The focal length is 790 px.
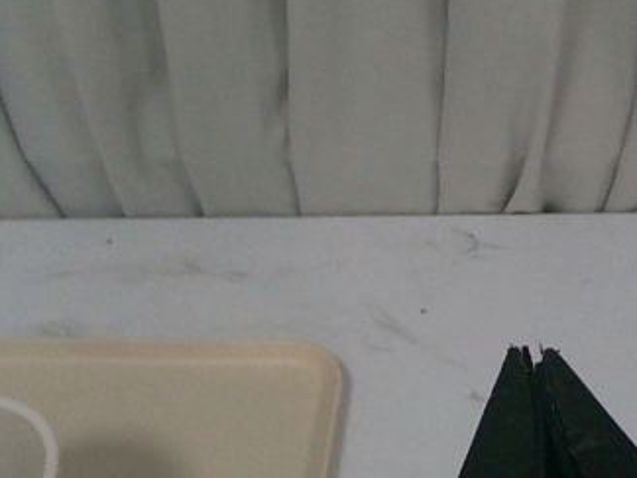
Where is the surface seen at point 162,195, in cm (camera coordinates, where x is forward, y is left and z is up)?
(58.8, 11.1, 3.2)

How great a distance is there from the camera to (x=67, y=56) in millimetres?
498

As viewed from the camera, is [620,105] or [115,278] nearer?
[620,105]

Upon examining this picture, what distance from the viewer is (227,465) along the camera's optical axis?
1.346ft

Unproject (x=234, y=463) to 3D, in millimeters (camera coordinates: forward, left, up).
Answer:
(411, 40, -112)

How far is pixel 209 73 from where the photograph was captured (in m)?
0.494

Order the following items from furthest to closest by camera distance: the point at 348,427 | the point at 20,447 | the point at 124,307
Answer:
the point at 124,307
the point at 348,427
the point at 20,447

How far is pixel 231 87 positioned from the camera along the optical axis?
1.641 feet

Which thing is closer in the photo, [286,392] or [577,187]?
[286,392]

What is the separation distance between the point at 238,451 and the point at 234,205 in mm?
216

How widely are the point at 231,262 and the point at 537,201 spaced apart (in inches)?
8.69

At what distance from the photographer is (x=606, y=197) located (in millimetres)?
549

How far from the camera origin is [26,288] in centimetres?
55.2

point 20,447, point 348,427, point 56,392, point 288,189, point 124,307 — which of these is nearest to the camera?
point 20,447

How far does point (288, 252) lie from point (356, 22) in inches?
6.77

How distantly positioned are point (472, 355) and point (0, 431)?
0.245 metres

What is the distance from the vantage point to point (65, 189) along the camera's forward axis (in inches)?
23.46

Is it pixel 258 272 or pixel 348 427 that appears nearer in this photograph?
pixel 348 427

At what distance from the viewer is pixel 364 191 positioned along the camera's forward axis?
0.562 m

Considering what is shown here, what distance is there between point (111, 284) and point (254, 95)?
15.9cm

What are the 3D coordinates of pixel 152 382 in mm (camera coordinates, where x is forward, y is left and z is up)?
(466, 92, -80)

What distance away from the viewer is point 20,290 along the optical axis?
0.551 m

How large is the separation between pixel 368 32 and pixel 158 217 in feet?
0.750
